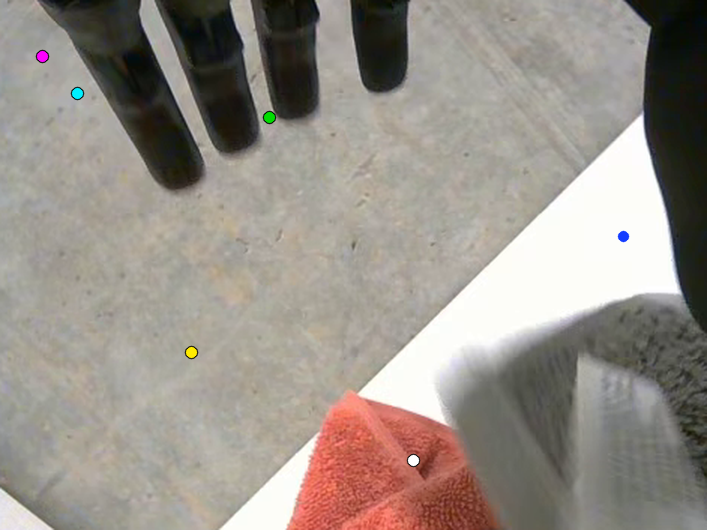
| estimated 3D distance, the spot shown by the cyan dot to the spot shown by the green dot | 0.154 meters |
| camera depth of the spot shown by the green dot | 0.516 meters |
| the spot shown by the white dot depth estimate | 0.271 meters |
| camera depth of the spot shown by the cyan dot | 0.499 meters |
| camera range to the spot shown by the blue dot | 0.361 meters |
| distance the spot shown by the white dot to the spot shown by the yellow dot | 0.307 meters |
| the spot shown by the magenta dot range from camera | 0.495 meters |
